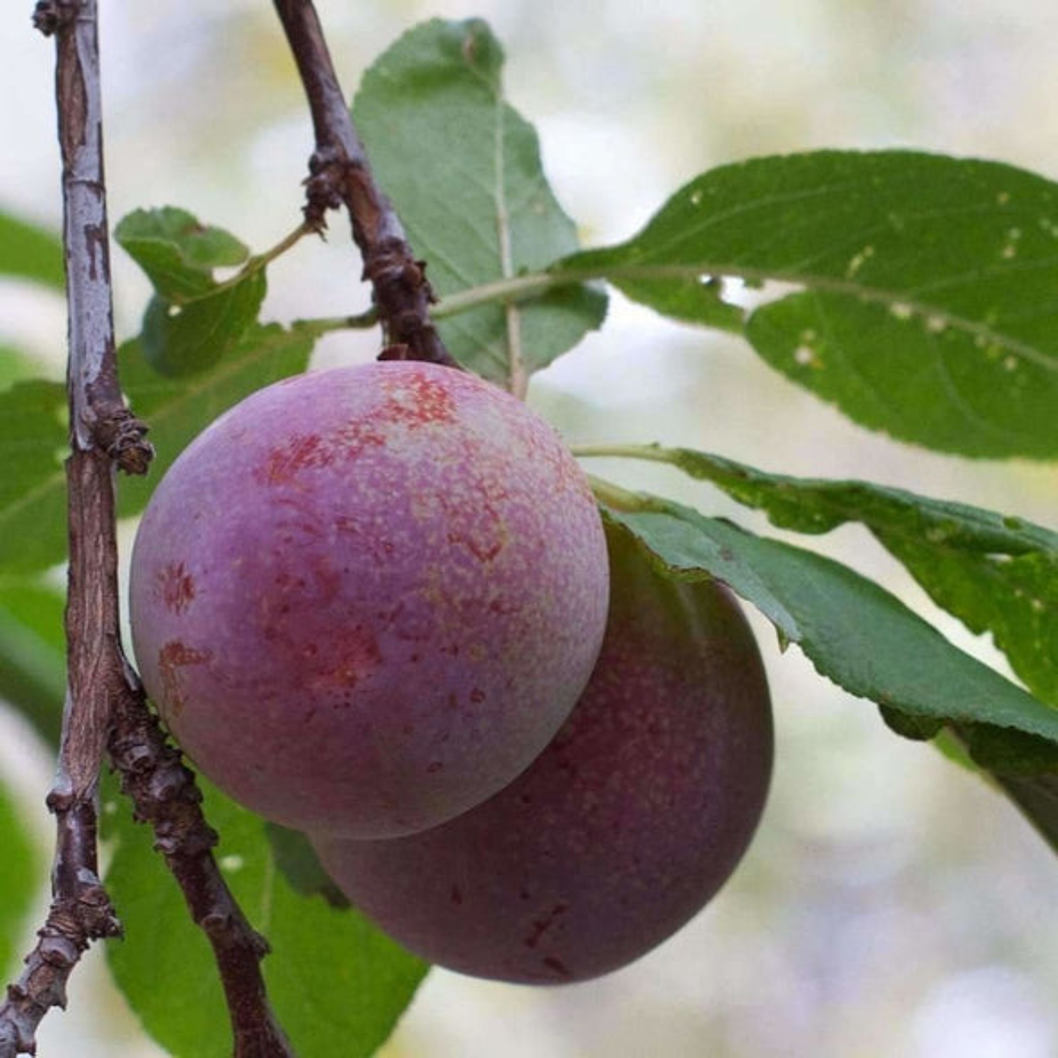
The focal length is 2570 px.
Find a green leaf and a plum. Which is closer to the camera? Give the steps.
Green leaf: at (472, 192), depth ≈ 33.2 cm
Plum: at (370, 596), depth ≈ 22.9 cm
Compare the depths: 22.9 < 33.2
Closer to the camera: plum
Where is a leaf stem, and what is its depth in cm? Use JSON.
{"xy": [264, 259], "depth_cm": 28.3}
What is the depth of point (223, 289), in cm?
28.5
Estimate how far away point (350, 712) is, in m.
0.230
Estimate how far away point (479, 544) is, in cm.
23.3
